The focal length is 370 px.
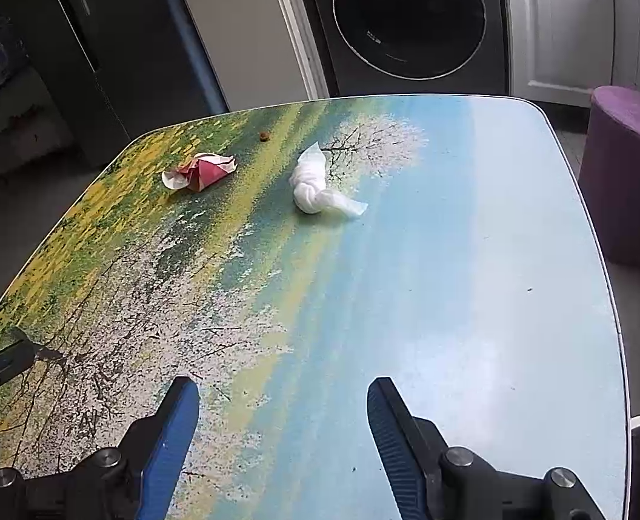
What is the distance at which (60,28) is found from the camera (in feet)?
3.660

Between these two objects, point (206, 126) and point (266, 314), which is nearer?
point (266, 314)

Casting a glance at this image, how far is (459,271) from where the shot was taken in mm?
221

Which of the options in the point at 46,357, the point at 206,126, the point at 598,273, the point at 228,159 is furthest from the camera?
the point at 206,126

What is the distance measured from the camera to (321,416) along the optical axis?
0.577 ft

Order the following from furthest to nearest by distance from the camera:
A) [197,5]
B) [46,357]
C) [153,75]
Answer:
[153,75] > [197,5] > [46,357]

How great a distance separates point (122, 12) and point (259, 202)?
1352mm

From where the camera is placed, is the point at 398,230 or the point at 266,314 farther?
the point at 398,230

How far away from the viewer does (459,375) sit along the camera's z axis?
17.5 centimetres

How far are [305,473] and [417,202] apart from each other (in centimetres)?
20.2

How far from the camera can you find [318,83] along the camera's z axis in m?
1.243

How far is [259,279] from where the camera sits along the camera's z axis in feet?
0.829

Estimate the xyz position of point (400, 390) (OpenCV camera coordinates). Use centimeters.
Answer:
(4.2, 6.5, 17.8)

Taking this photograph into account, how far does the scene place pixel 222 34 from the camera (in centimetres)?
107.7

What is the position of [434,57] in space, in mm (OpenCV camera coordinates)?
(385, -660, 1049)

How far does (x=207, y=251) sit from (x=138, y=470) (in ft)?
0.764

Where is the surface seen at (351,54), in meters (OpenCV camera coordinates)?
(0.119, -0.694, 1.120)

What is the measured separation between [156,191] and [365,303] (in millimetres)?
287

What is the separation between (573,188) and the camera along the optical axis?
249 mm

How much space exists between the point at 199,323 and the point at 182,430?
0.151m

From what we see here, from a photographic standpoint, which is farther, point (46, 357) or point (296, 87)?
point (296, 87)

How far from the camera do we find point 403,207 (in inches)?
10.68

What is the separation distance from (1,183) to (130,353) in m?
3.836
